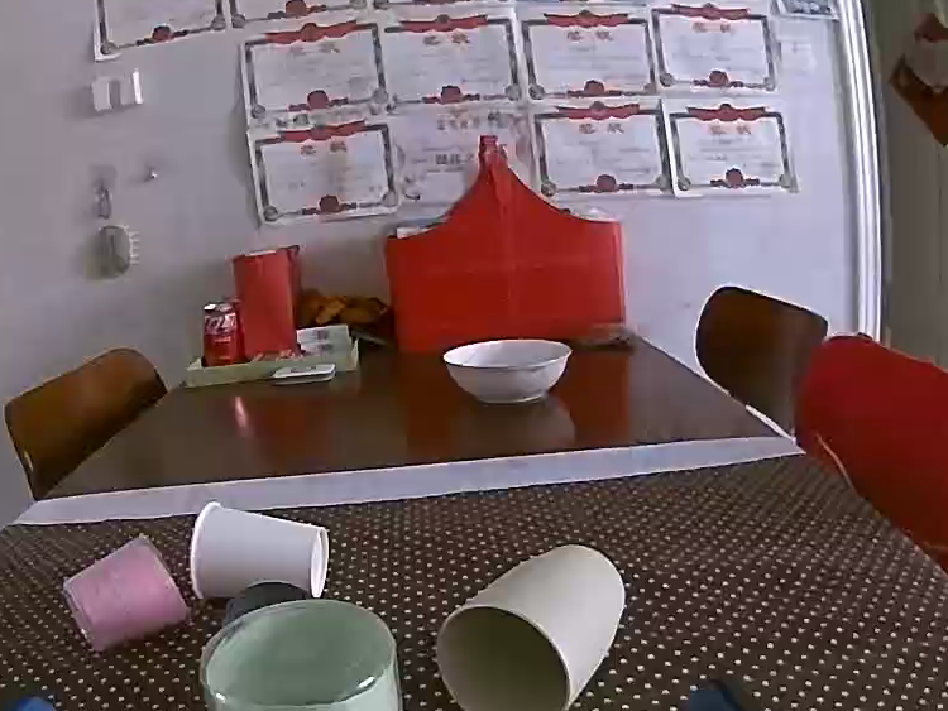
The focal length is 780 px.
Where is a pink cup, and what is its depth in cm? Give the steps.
Location: (124, 594)
Edge pixels: (100, 559), (146, 636)
Size in the image = √((146 - 100)² + (636 - 559)²) = 90 px
Physical size ≈ 6.3 cm
Distance = focal length × physical size / size in the image = 780 × 6.3 / 90 = 54.6 cm
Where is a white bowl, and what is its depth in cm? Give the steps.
Location: (507, 370)
Edge pixels: (448, 372), (564, 372)
Size in the image = 564 - 448 = 116 px
Physical size ≈ 15.2 cm
Distance = focal length × physical size / size in the image = 780 × 15.2 / 116 = 102.2 cm
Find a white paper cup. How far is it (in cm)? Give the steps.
Location: (257, 553)
Edge pixels: (190, 551), (329, 551)
Size in the image = 329 - 190 = 139 px
Physical size ≈ 10.0 cm
Distance = focal length × physical size / size in the image = 780 × 10.0 / 139 = 56.1 cm
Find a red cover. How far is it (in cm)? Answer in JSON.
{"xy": [911, 448], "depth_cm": 67.8}
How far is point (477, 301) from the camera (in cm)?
133.1
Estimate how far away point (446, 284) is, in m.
1.327
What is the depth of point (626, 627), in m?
0.480
